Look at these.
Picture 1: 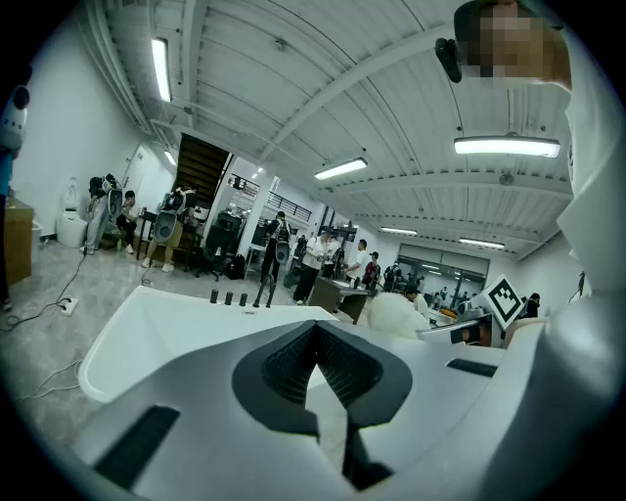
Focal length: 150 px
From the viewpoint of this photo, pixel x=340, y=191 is 358 cm away.
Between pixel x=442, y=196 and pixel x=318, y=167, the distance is 273 cm.
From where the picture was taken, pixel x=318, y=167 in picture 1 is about 308 cm away.
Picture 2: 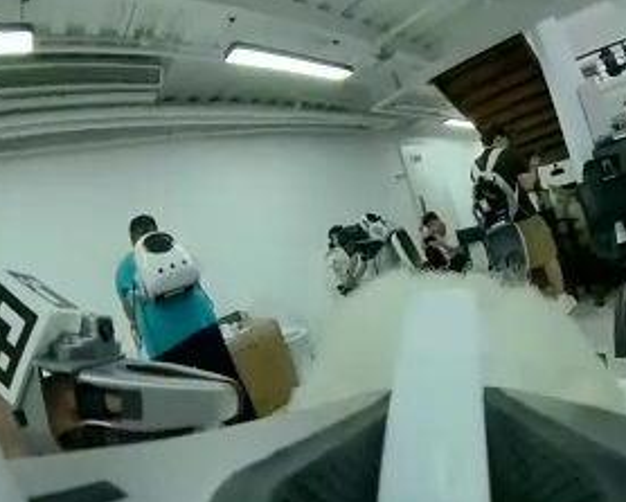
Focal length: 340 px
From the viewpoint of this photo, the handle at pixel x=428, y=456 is 8 cm away.
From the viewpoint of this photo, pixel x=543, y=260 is 207 cm away.
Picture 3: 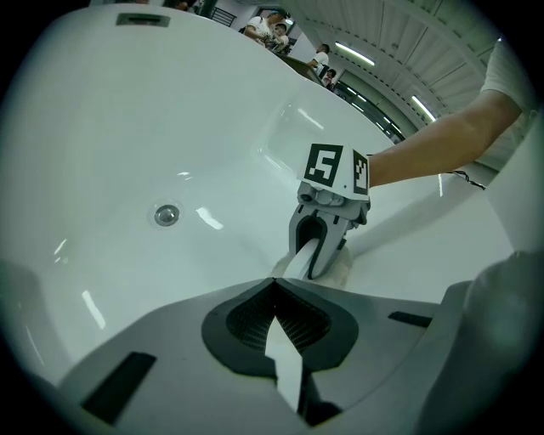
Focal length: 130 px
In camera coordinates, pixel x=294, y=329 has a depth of 8 cm.
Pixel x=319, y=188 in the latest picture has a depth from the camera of 16 cm.
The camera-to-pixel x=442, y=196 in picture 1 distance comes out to 235 cm.
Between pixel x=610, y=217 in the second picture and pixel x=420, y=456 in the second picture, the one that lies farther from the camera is pixel x=610, y=217 in the second picture.
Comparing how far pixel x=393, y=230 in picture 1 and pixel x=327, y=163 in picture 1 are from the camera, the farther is pixel x=393, y=230 in picture 1.
